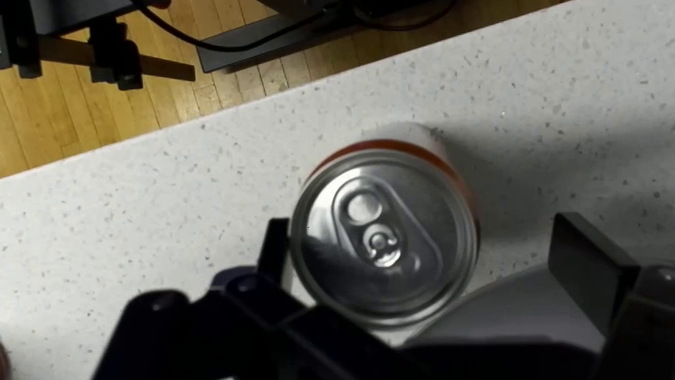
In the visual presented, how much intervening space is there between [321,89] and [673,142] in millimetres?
160

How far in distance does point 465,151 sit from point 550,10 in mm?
71

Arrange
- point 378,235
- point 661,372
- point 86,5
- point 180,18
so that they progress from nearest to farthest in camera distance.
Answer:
point 661,372 → point 378,235 → point 86,5 → point 180,18

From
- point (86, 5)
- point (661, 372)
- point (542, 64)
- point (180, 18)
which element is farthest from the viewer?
point (180, 18)

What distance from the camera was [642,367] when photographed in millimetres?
78

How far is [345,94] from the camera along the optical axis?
9.24 inches

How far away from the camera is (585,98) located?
0.708 feet

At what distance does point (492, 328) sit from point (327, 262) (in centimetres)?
13.1

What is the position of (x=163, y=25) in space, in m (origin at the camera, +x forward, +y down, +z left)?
(0.351, -0.121, 0.129)

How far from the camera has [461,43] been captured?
8.70 inches

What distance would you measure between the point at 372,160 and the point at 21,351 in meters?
0.29

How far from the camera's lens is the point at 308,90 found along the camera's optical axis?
0.24 meters

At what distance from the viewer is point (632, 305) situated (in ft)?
0.31

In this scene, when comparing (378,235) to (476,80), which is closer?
(378,235)

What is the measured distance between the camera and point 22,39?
0.32 meters

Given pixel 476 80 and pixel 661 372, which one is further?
pixel 476 80

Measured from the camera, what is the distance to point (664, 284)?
109 mm

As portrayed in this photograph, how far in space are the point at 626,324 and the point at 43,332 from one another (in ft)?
1.04

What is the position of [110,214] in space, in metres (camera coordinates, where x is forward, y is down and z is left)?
(0.271, 0.014, 0.129)

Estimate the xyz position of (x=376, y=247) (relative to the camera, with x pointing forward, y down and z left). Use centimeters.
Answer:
(13.9, 1.6, -1.1)

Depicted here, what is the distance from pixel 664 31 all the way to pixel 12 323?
38.4 centimetres

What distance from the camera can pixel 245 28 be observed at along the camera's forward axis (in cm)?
103.6

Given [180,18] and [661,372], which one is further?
[180,18]
